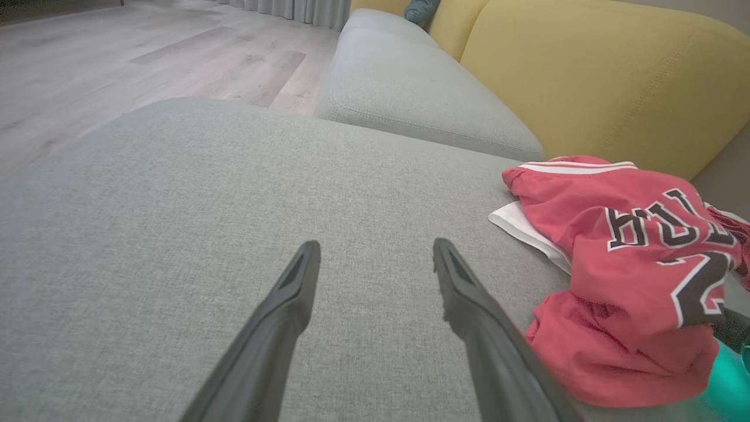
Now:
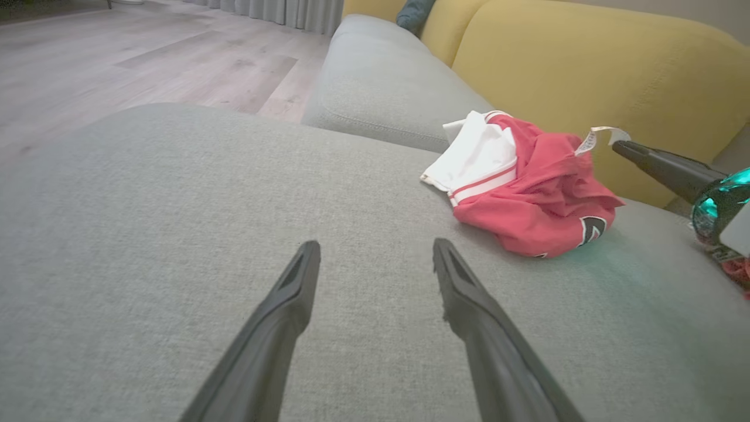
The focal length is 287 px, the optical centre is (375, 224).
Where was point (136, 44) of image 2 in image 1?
[149, 40]
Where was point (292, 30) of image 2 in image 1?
[301, 24]
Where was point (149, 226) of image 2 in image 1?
[188, 206]
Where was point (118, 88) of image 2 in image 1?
[134, 83]
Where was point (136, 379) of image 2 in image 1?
[188, 331]
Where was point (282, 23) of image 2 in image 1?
[291, 18]
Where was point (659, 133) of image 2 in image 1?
[664, 126]
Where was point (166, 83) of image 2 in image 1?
[180, 79]
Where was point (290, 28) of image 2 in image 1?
[298, 23]
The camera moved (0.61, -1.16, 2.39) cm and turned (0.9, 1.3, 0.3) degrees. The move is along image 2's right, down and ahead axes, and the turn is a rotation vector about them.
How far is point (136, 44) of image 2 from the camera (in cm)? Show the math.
In image 1: (149, 40)
Lens distortion: too large to triangulate
Depth: about 156.7 cm
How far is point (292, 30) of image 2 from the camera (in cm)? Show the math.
In image 1: (301, 24)
Lens distortion: small
Without the rotation = (301, 24) rotated by (-0.9, -1.3, -0.3) degrees = (294, 30)
Parallax in x = 294 - 292 = 2 px, too small to triangulate
Depth: about 298.9 cm
